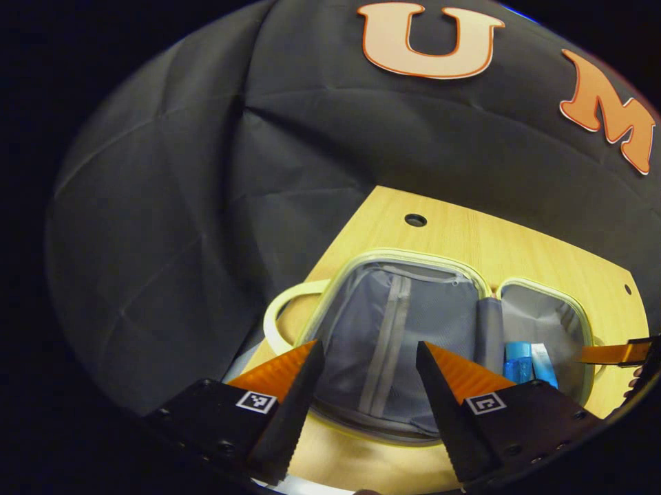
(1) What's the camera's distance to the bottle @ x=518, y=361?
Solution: Depth: 183 millimetres.
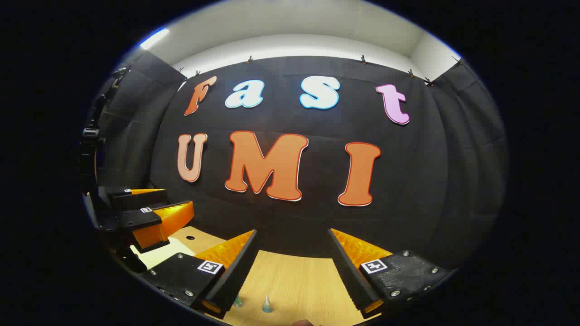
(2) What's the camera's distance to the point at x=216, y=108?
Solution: Depth: 660 millimetres.
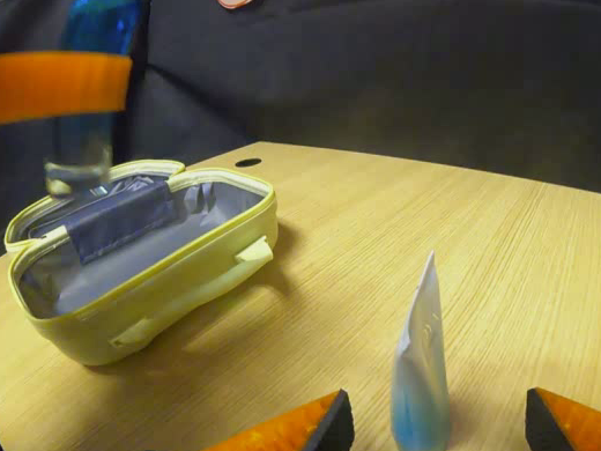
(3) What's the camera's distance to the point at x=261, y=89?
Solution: Depth: 722 millimetres.
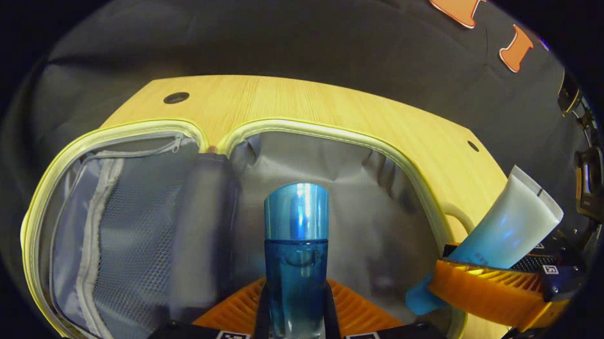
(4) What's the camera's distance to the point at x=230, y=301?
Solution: Depth: 88 millimetres.
